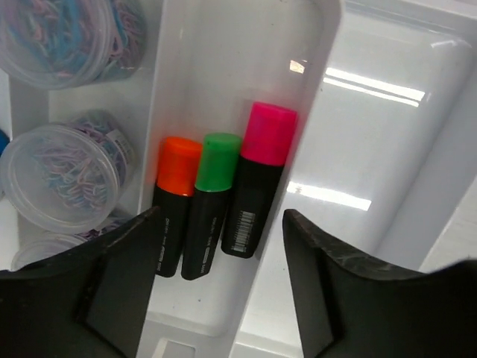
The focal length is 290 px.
Q: Looking at this photo, what's the depth of the pink-capped highlighter at (272, 123), in cm?
A: 16.5
Q: To pick up the pink-capped highlighter at (272, 123), how wide is it across, in cm?
A: 2.6
Q: need width of the green-capped highlighter at (220, 151)
Measure in cm.
A: 2.3
